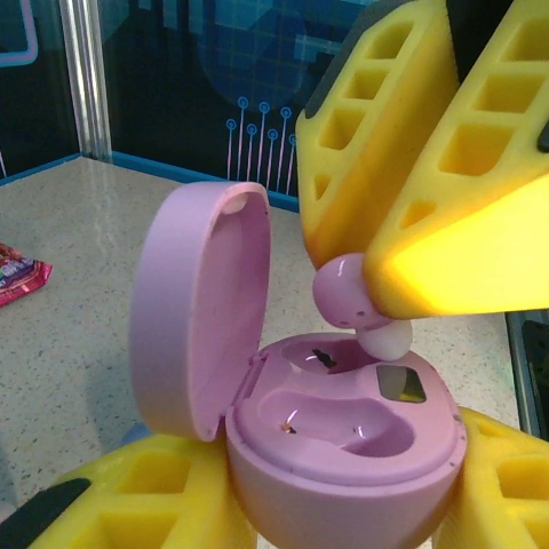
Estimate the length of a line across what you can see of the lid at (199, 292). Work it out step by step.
Actual size ≈ 3.6 cm
Endpoints: (184, 436), (212, 181)
Size in the image = √((212 − 184)² + (436 − 181)²) = 257 px
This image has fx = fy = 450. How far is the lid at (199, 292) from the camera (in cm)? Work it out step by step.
Distance = focal length × actual size ÷ size in the image = 450 × 3.6 ÷ 257 = 6.3 cm
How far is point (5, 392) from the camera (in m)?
0.339
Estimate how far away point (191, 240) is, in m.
0.054
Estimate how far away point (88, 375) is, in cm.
36.7
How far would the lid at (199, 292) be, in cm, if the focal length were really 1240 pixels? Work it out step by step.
Distance = focal length × actual size ÷ size in the image = 1240 × 3.6 ÷ 257 = 17.4 cm
